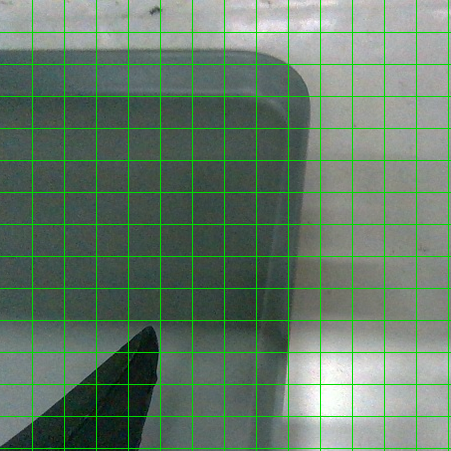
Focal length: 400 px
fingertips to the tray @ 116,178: Left by 3.1 inches / up by 0.4 inches / forward by 3.1 inches
